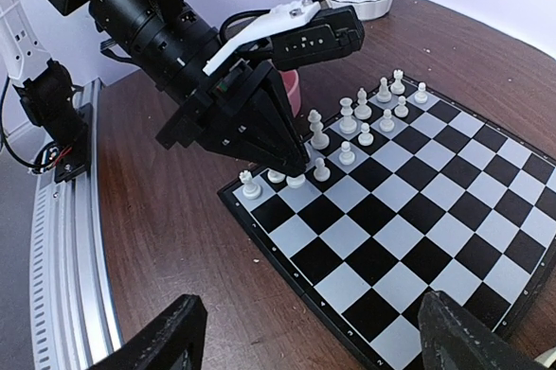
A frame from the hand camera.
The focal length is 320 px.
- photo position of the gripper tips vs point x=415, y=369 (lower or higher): Higher.
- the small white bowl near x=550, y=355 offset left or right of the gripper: Right 6.4 in.
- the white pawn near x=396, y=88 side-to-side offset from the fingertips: Right 4.1 in.
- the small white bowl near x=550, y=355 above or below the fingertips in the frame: Below.
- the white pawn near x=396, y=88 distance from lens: 14.9 in.
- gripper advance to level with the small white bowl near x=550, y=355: 0.3 in.
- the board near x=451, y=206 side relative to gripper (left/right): Right.
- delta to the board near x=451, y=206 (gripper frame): Right 4.9 in, down 2.8 in and forward 6.1 in.
